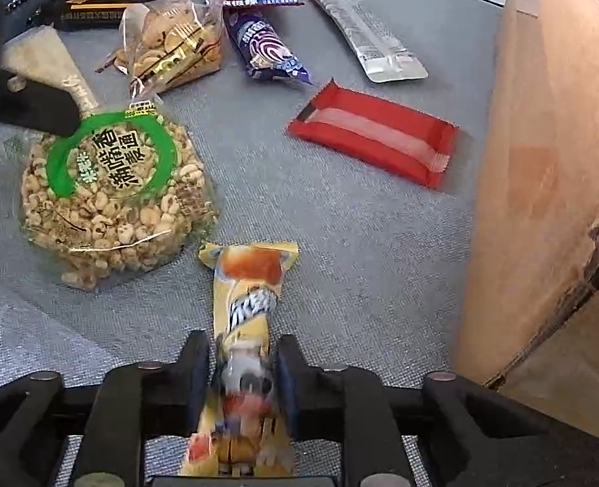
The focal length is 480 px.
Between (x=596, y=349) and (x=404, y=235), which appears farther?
(x=404, y=235)

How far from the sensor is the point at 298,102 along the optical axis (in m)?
0.27

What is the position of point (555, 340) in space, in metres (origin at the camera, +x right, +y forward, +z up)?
(0.064, 0.107, -0.024)

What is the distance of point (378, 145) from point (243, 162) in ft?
0.23

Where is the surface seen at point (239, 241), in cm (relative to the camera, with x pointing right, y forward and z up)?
(-2.6, 21.1, 0.1)

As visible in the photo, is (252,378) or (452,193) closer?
(252,378)

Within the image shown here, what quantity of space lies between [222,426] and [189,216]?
103 millimetres

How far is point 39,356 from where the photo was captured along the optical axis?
171 millimetres

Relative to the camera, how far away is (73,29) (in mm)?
318

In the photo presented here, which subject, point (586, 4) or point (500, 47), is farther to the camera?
point (500, 47)

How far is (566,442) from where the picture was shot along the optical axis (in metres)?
0.06

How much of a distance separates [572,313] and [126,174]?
6.49 inches

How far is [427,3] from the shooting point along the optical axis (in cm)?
36.0

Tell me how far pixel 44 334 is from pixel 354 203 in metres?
0.15

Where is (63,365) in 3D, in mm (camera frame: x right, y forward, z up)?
(-91, 170, -49)

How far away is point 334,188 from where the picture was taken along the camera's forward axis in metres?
0.23

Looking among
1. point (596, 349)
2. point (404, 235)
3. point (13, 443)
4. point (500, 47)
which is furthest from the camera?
point (500, 47)

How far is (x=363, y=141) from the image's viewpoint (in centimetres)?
24.4

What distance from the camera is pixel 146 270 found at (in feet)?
0.64

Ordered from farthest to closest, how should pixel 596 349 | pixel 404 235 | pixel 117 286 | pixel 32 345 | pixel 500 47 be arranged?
1. pixel 500 47
2. pixel 404 235
3. pixel 117 286
4. pixel 32 345
5. pixel 596 349

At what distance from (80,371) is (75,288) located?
39 mm

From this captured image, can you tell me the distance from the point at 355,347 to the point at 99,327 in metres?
0.10

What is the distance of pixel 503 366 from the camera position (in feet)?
0.42
